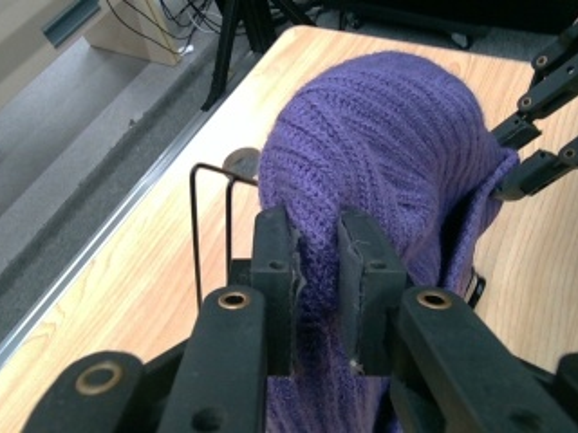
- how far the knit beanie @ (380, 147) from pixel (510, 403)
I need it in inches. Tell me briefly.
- Approximately 3.4 in.
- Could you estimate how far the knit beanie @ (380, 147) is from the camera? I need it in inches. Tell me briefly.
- Estimated at 4.9 in.
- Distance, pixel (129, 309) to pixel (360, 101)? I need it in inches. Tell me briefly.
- About 13.1 in, straight-line.
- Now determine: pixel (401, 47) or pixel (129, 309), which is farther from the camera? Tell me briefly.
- pixel (401, 47)
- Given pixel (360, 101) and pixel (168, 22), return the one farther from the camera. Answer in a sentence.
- Pixel (168, 22) is further.
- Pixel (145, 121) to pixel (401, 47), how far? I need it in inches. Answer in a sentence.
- The distance is about 44.5 in.
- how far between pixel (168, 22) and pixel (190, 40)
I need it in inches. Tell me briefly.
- Best guess: 6.1 in.
